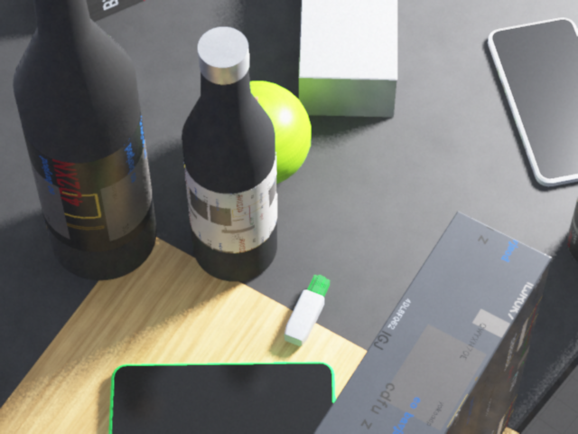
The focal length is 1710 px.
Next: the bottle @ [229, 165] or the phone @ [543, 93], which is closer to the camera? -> the bottle
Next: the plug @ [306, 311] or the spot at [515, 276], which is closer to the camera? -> the spot at [515, 276]
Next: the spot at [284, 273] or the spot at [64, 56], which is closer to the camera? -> the spot at [64, 56]
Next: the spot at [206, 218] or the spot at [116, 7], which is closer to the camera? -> the spot at [206, 218]
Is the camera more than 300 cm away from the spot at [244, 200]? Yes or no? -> no
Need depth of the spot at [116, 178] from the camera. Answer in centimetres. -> 109.9 cm
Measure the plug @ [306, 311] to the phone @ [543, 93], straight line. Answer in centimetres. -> 25.7 cm
